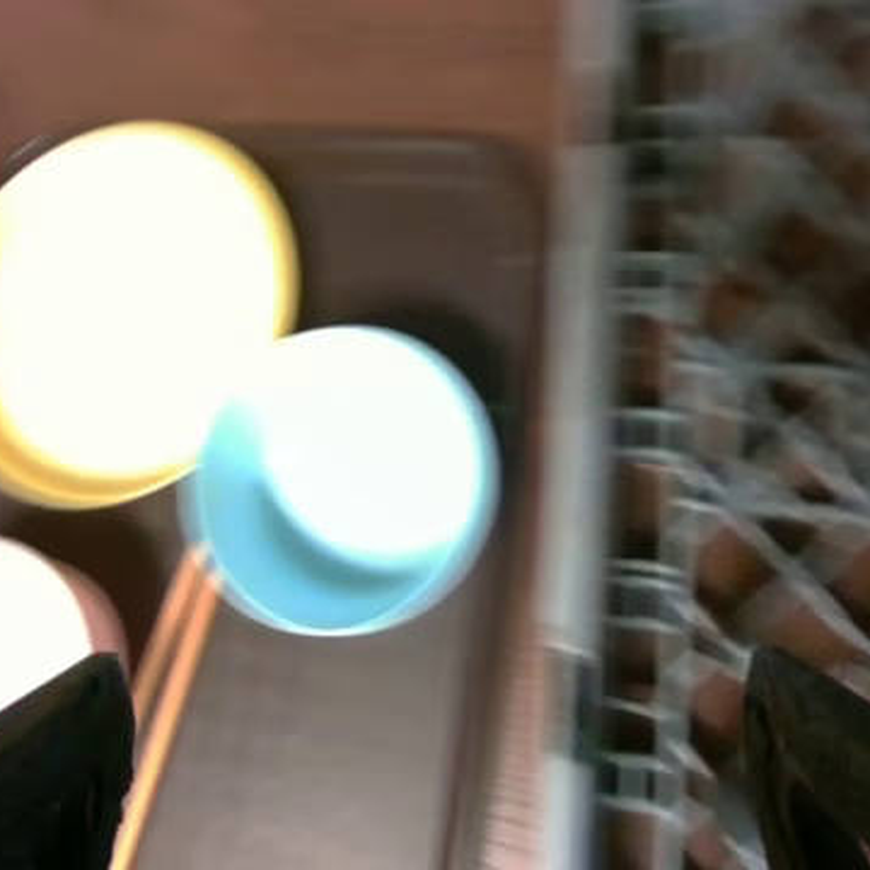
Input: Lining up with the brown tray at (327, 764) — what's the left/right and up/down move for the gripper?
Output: 4.0 cm left and 19.3 cm down.
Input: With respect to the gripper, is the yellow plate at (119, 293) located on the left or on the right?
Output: Left.
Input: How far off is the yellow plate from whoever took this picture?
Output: Approx. 38.7 cm.
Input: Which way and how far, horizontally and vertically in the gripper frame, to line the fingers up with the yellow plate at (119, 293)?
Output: 15.1 cm left and 2.7 cm down.
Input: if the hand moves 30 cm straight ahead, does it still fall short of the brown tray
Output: No.
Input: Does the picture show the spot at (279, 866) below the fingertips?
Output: Yes.
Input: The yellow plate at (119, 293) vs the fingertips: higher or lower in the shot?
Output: Higher.
